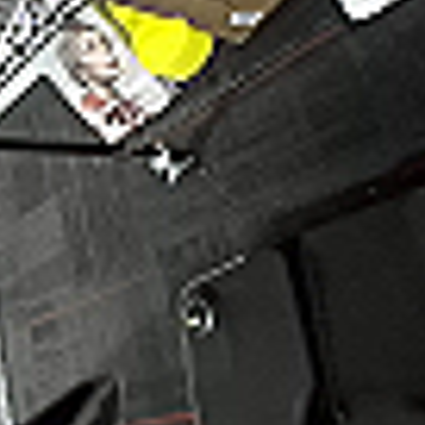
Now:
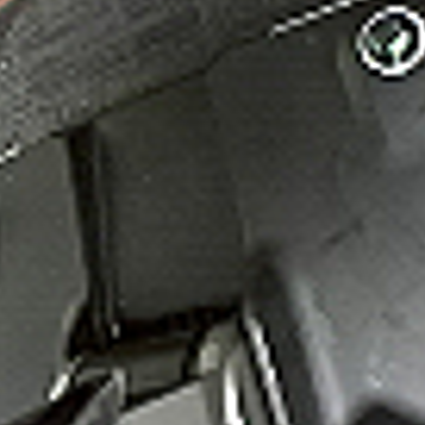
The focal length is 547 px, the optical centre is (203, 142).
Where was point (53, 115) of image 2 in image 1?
[250, 213]
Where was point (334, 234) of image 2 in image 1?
out of view
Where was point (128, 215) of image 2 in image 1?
[340, 318]
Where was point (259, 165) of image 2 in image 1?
out of view
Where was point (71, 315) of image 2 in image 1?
[302, 406]
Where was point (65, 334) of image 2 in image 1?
[298, 422]
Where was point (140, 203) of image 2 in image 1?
[350, 308]
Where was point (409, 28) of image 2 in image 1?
out of view
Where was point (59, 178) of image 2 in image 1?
[280, 286]
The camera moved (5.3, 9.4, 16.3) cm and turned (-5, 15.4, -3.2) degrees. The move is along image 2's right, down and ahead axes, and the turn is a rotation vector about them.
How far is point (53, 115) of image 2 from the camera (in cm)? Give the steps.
Match in image 1: (250, 213)
Lens distortion: small
With the camera's turn undone = (250, 213) rotated by (5, -15.4, 3.2) degrees = (99, 164)
Parallax in y = 164 - 115 = 49 px
Pixels from centre = 164 - 142 = 22 px
Depth = (focal length · move down - pixels from centre · move ahead) / parallax = (547 · 9.4 - 22 · 16.3) / 49 = (5141.8 - 358.6) / 49 = 4783.2 / 49 = 97.6 cm
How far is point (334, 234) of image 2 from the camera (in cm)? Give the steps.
Match in image 1: out of view, so can't triangulate
Depth by eye ≈ 45.9 cm
